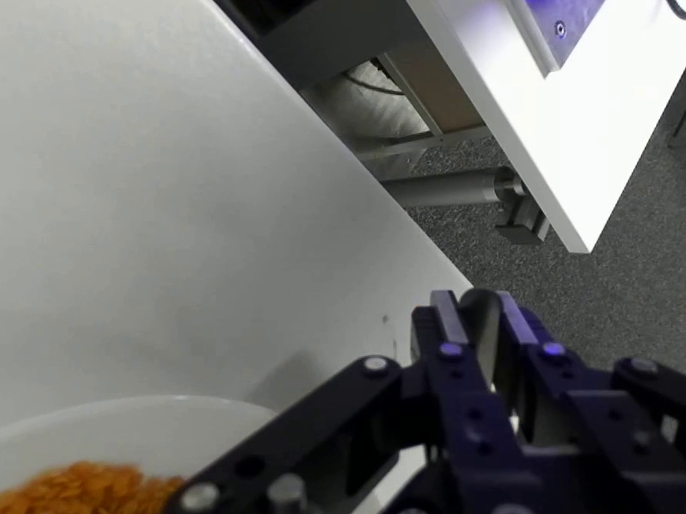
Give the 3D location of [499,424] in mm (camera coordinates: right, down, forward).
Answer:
(27, 29, 90)

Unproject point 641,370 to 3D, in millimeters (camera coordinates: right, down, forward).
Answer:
(66, 25, 113)

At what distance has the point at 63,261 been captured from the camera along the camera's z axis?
13.8 centimetres

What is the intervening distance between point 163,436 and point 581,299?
193.2 cm

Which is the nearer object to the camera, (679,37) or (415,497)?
(415,497)

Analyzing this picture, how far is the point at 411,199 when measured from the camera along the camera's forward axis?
680 mm

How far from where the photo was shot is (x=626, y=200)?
2011 millimetres

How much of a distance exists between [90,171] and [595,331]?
2062mm

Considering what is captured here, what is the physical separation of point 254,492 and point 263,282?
0.091 meters

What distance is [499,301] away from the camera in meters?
0.154

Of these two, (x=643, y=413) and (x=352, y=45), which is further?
(x=352, y=45)

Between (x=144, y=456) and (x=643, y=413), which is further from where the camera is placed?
(x=144, y=456)

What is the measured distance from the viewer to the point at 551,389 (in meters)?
0.108

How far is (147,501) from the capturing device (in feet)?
0.485

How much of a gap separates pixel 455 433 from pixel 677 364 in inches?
107.27

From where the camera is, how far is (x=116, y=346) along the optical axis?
146 millimetres

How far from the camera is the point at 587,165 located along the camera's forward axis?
0.528m
